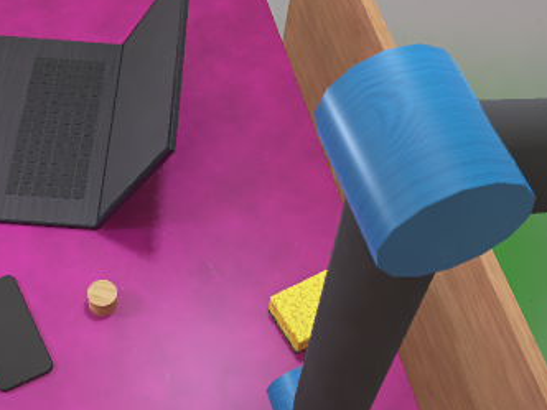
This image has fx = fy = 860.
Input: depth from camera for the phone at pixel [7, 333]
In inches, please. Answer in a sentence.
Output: In camera coordinates, the phone at pixel [7, 333] has a depth of 42.2 in.
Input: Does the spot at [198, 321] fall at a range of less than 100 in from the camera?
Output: Yep
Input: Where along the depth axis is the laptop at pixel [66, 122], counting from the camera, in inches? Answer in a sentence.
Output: Seen from the camera, the laptop at pixel [66, 122] lies at a depth of 49.7 in.
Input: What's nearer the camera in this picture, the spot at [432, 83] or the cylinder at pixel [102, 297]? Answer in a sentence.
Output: From the camera's viewpoint, the closer of the spot at [432, 83] and the cylinder at pixel [102, 297] is the spot at [432, 83].
